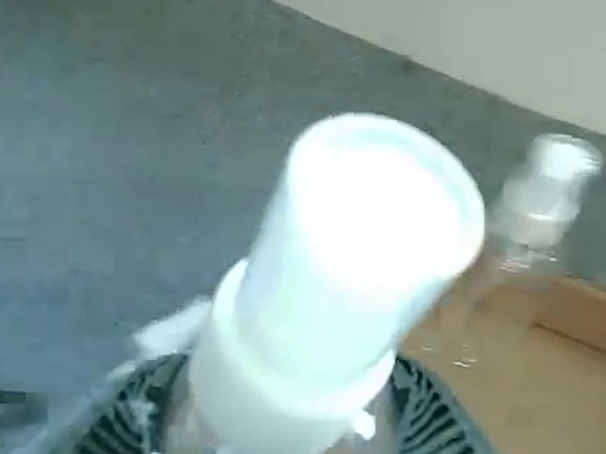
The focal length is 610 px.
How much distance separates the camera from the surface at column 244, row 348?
0.093 m
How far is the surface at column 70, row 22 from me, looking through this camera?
0.485 m
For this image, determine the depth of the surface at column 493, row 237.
0.248 m
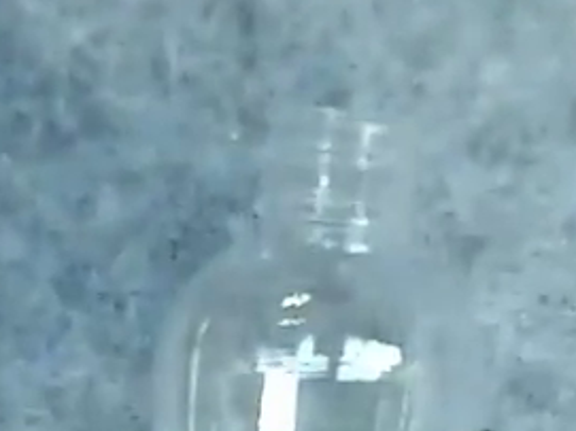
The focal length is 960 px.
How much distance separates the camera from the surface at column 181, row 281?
0.133 m
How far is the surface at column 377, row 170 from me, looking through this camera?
0.130 m
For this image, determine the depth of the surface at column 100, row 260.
0.133 m
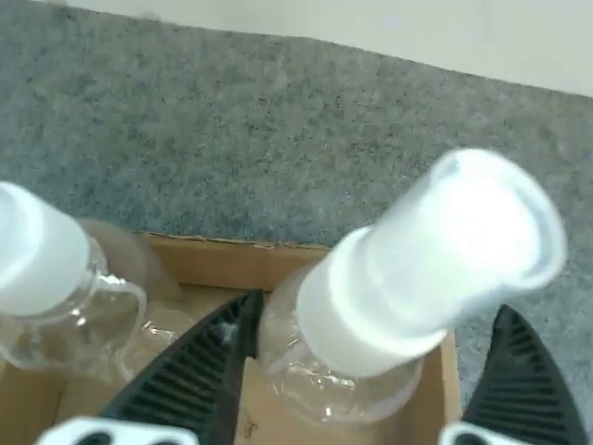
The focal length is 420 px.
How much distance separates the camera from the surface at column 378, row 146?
0.233 m
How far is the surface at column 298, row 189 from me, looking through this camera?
0.220 m
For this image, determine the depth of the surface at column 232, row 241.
0.163 m
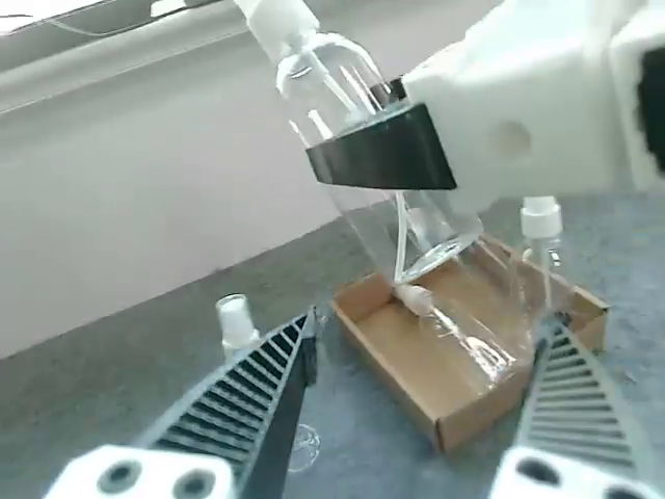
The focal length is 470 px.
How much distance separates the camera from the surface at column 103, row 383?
0.451 m
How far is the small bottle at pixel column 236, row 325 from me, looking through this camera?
0.268 m
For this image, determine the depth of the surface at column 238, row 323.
0.268 m
